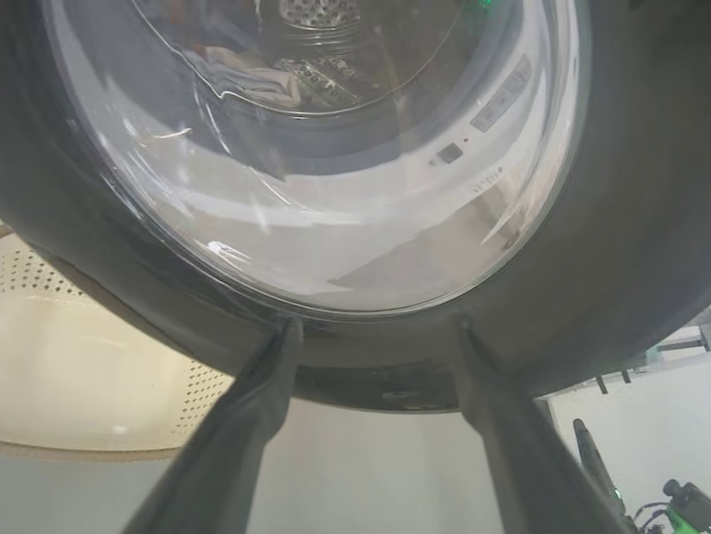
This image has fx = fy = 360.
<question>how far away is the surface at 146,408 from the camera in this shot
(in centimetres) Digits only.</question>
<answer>51.4</answer>
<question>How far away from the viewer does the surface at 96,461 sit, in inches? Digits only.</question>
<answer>17.7</answer>
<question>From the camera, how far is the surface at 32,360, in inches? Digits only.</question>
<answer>17.9</answer>
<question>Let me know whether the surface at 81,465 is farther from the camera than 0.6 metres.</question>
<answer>nope</answer>
